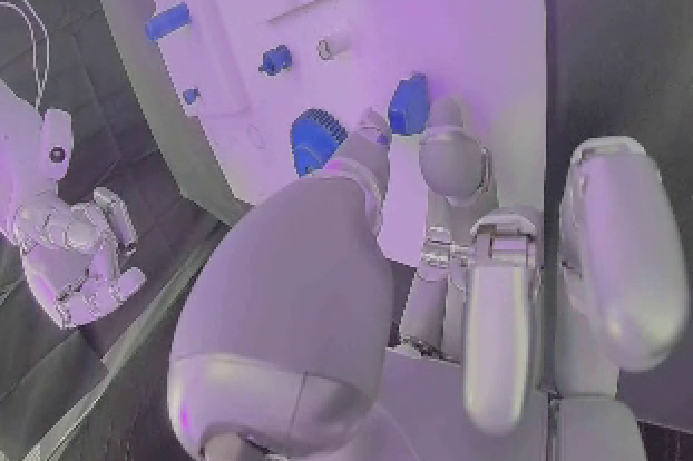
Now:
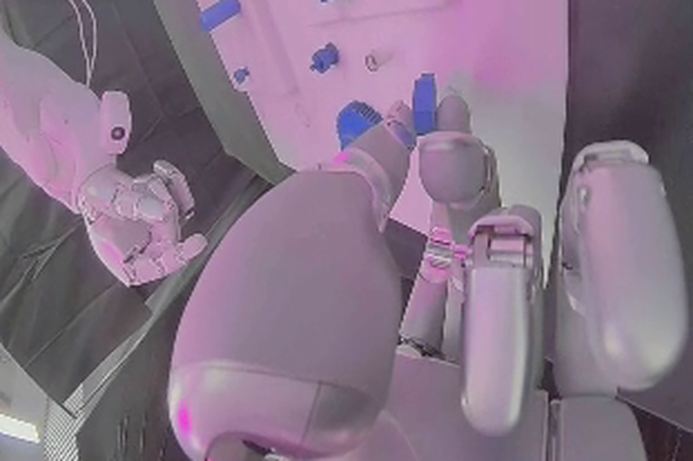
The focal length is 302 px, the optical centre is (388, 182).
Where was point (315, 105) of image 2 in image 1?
[267, 122]
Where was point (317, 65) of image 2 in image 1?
[267, 67]
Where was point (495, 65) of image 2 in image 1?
[462, 33]
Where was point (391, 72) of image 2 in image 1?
[348, 64]
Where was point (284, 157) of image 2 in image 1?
[239, 191]
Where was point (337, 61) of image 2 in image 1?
[289, 62]
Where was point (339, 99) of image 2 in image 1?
[293, 108]
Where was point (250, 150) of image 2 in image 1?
[204, 187]
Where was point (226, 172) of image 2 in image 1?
[186, 222]
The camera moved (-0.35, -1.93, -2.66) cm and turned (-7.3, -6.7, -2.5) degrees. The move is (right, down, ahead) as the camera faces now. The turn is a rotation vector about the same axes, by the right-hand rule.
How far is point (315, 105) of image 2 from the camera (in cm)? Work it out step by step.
In image 1: (267, 122)
Lens distortion: too large to triangulate
Depth ≈ 28.1 cm
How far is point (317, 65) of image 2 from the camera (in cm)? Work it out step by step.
In image 1: (267, 67)
Lens distortion: too large to triangulate
Depth ≈ 20.7 cm
